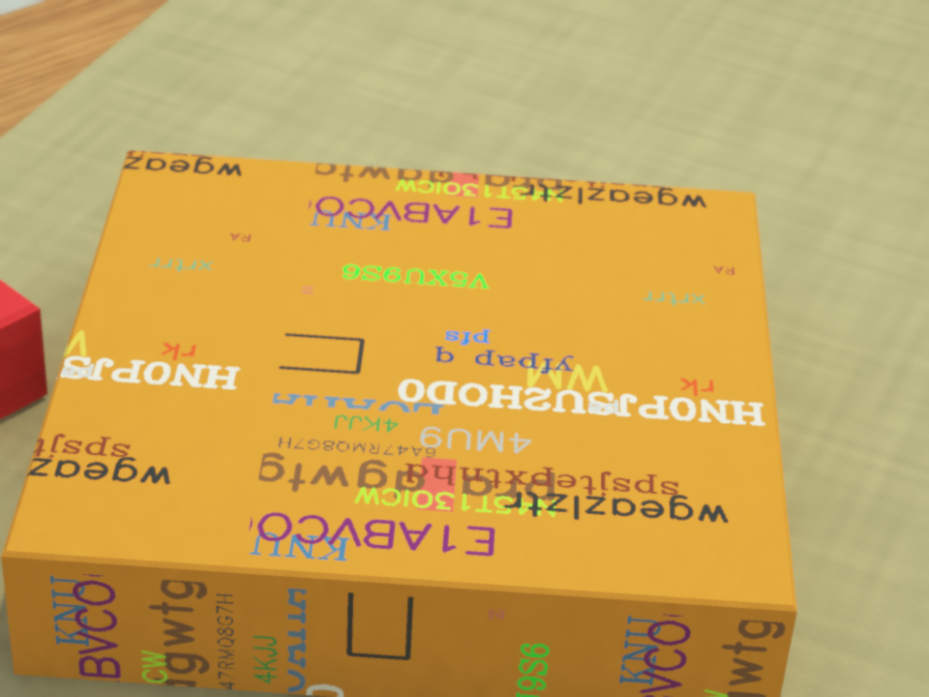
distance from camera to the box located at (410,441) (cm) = 42.9
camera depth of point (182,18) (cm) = 61.8
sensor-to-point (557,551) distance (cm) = 40.7
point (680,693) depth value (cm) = 41.3
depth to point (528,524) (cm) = 41.2
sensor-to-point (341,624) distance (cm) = 40.6
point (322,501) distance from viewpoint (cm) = 41.4
